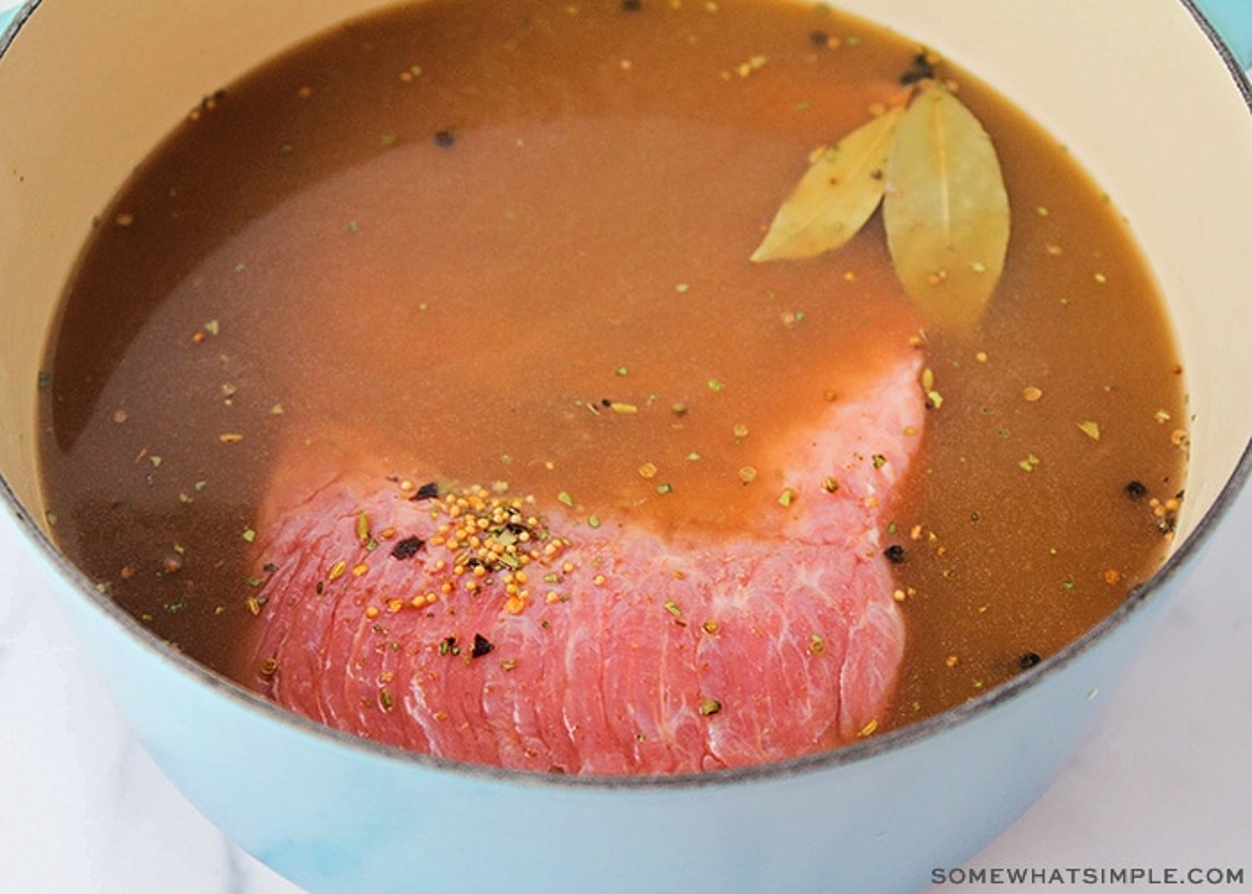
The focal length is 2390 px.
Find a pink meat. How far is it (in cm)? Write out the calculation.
Location: (598, 617)
Endpoints: (260, 639), (893, 601)
Span in pixels = sqrt((893 - 260)^2 + (639 - 601)^2) = 634 px
Physical span: about 14.0 cm
Distance from the camera = focal length * physical span / span in pixels = 2390 * 14.0 / 634 = 52.8 cm
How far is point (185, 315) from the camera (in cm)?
58.5
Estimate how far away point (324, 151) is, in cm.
62.3
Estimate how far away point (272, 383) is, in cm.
57.1
